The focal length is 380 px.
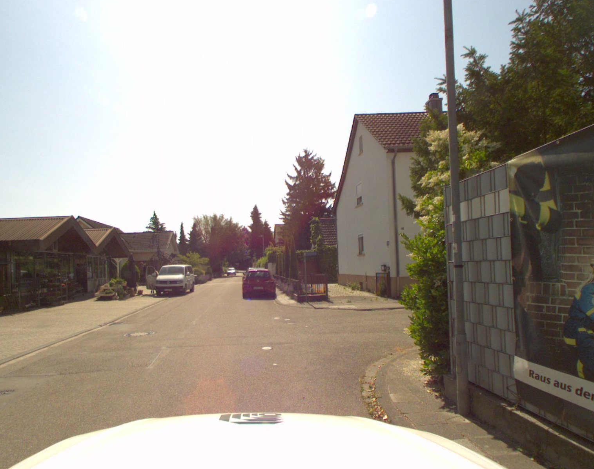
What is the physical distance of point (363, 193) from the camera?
2092 centimetres

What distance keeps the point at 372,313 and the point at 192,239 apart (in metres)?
51.8

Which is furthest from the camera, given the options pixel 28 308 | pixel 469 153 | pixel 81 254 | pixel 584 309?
pixel 81 254

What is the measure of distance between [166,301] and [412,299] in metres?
15.9

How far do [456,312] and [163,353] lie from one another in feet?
16.6

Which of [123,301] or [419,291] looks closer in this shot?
[419,291]

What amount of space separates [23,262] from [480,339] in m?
25.2

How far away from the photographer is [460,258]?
4.16m

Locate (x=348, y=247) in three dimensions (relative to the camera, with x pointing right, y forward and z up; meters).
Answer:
(2.96, 24.11, -0.87)

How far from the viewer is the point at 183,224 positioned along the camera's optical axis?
61499mm

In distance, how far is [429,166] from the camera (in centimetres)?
649

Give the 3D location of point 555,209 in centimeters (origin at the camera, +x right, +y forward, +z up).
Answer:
(180, 302, 15)

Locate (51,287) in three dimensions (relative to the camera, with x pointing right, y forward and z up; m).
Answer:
(-12.26, 17.28, -2.55)

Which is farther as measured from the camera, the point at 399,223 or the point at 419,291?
the point at 399,223

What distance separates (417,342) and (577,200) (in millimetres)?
2859

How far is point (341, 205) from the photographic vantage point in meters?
25.8

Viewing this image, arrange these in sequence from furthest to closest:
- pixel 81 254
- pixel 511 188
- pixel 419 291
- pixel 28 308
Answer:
pixel 81 254 → pixel 28 308 → pixel 419 291 → pixel 511 188

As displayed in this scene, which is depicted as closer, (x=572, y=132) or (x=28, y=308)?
(x=572, y=132)

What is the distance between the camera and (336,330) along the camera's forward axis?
903 centimetres

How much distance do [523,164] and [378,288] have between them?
15772 mm

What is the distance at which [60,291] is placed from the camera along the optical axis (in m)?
20.5

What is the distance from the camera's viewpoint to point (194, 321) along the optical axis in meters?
10.8

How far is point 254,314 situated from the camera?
12.4m
